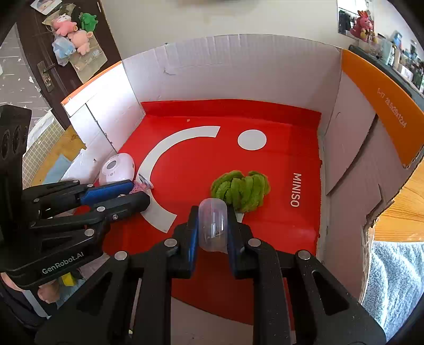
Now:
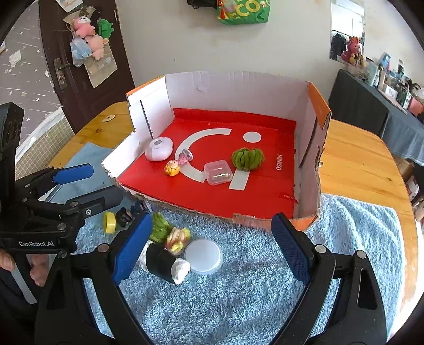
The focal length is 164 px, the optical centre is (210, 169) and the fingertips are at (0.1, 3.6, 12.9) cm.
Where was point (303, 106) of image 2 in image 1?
[333, 87]
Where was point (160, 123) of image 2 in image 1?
[124, 126]
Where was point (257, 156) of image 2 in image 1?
[256, 191]
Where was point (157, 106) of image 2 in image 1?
[115, 104]
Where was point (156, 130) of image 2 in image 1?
[119, 137]
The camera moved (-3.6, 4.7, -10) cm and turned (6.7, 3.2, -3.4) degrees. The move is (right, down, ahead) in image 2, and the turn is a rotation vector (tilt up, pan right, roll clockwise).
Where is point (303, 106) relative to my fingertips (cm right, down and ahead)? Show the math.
Same point in image 1: (333, 87)
Lens distortion: too large to triangulate
Depth by eye ~ 23.1 cm
Right of the camera ~ 15.8 cm
Down from the camera ~ -10.7 cm
From the fingertips = (right, down, depth) - fingertips = (15.8, -10.7, 23.1) - (0.1, 3.6, 12.9) = (15.7, -14.3, 10.2) cm
Would the fingertips close on that exact spot? no
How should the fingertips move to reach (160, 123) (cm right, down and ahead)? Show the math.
Same point in image 1: (124, 126)
Lens distortion: too large to triangulate
Depth by eye ~ 31.5 cm
Right of the camera ~ -10.3 cm
Down from the camera ~ -9.4 cm
From the fingertips = (right, down, depth) - fingertips = (-10.3, -9.4, 31.5) - (0.1, 3.6, 12.9) = (-10.4, -13.0, 18.6) cm
Would the fingertips close on that exact spot? no
